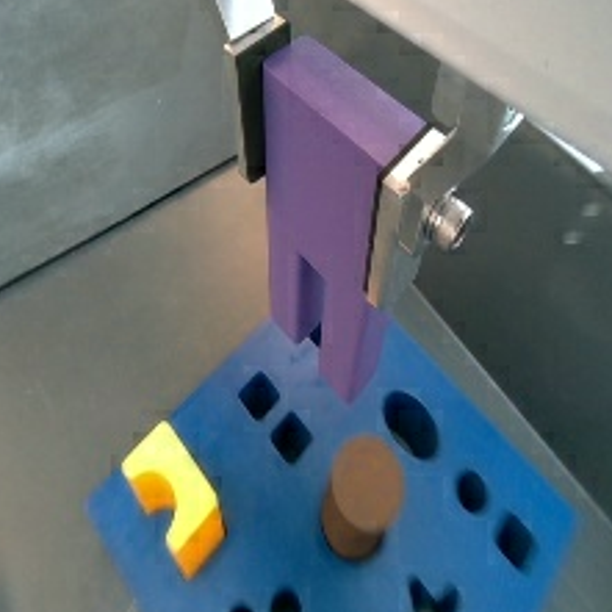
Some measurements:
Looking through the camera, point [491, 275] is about 36.7 cm away.
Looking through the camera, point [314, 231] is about 14.7 cm away.
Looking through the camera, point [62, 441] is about 33.2 cm away.
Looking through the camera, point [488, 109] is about 9.1 cm away.
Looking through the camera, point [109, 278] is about 40.1 cm away.
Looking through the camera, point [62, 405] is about 34.5 cm away.
